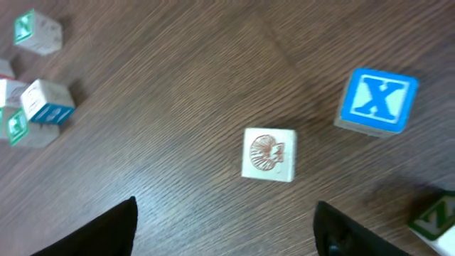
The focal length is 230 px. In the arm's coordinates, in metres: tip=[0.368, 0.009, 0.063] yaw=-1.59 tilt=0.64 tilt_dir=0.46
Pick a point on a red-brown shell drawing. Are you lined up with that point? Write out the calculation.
Red-brown shell drawing: at (269, 154)
Where the gripper would land if it went straight down: (258, 189)
Gap right in the picture ≈ 0.012 m
Gap up in the picture ≈ 0.025 m
Picture right, in the arm's axes = (cos(yaw), sin(yaw)) = (cos(-1.59), sin(-1.59)) = (-0.019, -1.000)
Picture up, in the arm's axes = (-sin(yaw), cos(yaw)) = (1.000, -0.019)
Move = gap right × picture right + gap up × picture up = 0.012 × (-0.019, -1.000) + 0.025 × (1.000, -0.019) = (0.025, -0.012) m
Goal = tip + move = (0.368, 0.009) + (0.025, -0.012) = (0.393, -0.003) m
Distance to move = √(0.025² + (-0.012)²) = 0.028 m
Lined up (within 0.02 m)? 0.028 ≥ 0.02, so no
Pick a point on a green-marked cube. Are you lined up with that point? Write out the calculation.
Green-marked cube: at (435, 215)
Where the gripper would land if it went straight down: (258, 189)
Gap right in the picture ≈ 0.095 m
Gap up in the picture ≈ -0.006 m
Picture right, in the arm's axes = (cos(yaw), sin(yaw)) = (cos(-1.59), sin(-1.59)) = (-0.019, -1.000)
Picture up, in the arm's axes = (-sin(yaw), cos(yaw)) = (1.000, -0.019)
Move = gap right × picture right + gap up × picture up = 0.095 × (-0.019, -1.000) + (-0.006) × (1.000, -0.019) = (-0.008, -0.095) m
Goal = tip + move = (0.368, 0.009) + (-0.008, -0.095) = (0.360, -0.086) m
Distance to move = √((-0.008)² + (-0.095)²) = 0.095 m
Lined up (within 0.02 m)? 0.095 ≥ 0.02, so no
